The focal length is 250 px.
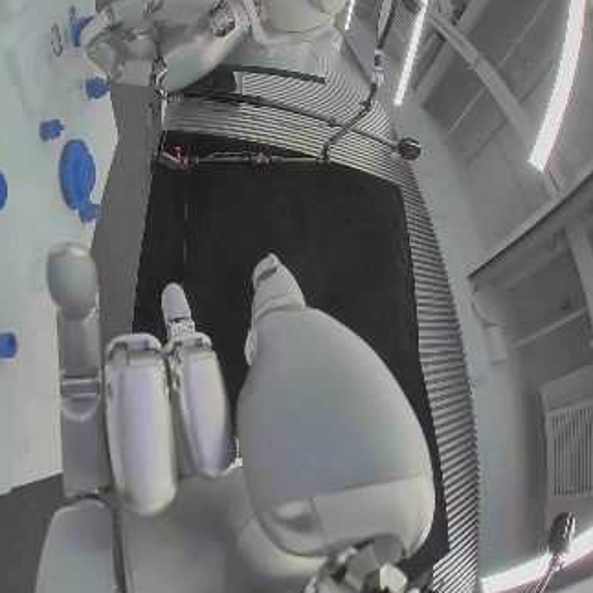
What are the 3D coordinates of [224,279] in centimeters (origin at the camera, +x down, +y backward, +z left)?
(-5.0, -86.5, 25.8)

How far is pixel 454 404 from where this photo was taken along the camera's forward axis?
1.31 m

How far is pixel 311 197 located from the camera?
112.8 cm

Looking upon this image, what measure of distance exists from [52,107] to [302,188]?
1.06 metres

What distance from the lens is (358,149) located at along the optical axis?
1.55m

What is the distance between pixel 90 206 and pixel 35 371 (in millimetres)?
161

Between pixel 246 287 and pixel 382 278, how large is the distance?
2.238ft

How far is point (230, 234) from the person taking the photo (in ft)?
3.01

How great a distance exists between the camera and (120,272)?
14.80 inches

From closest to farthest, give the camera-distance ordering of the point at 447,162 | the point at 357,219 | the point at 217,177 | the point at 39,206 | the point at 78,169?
1. the point at 39,206
2. the point at 78,169
3. the point at 217,177
4. the point at 357,219
5. the point at 447,162

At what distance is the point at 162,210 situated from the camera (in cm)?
81.8

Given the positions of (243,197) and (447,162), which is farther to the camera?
(447,162)

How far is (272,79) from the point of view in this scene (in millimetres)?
1530

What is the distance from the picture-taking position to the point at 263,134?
1153 millimetres

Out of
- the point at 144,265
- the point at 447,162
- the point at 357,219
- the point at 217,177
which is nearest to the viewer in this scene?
the point at 144,265

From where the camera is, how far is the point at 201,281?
82.7 cm

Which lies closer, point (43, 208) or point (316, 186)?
point (43, 208)

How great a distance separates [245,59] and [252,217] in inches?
20.00

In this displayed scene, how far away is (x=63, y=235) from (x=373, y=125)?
2.26 m

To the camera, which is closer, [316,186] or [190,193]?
[190,193]

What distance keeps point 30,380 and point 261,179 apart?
1040 mm

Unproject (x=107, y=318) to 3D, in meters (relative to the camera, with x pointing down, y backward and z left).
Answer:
(0.024, -0.314, 0.298)

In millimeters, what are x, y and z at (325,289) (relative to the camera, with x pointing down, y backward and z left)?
(-24, -1029, -122)
